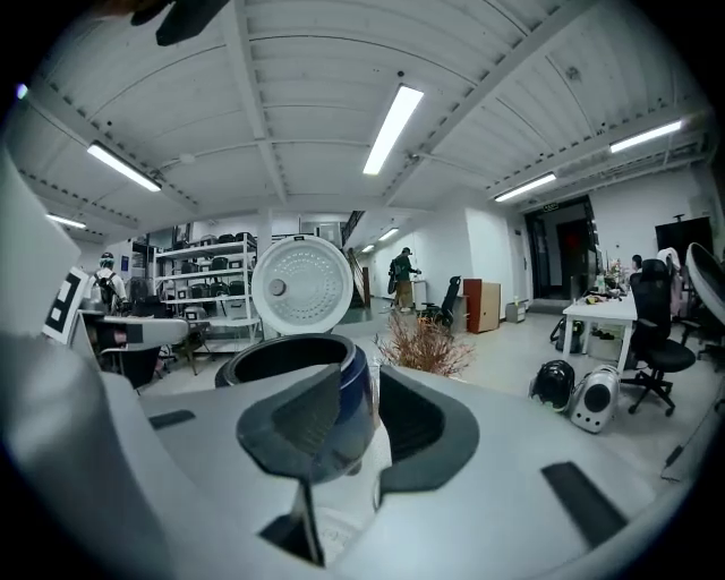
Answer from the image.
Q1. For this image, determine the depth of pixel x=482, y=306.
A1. It's 2.63 meters away.

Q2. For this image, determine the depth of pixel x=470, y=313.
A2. It's 2.81 meters away.

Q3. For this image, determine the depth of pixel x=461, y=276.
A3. It's 3.05 meters away.

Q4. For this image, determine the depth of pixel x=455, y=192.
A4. It's 2.93 meters away.

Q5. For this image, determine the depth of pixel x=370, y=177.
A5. It's 2.63 meters away.

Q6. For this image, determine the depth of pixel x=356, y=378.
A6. It's 0.23 meters away.

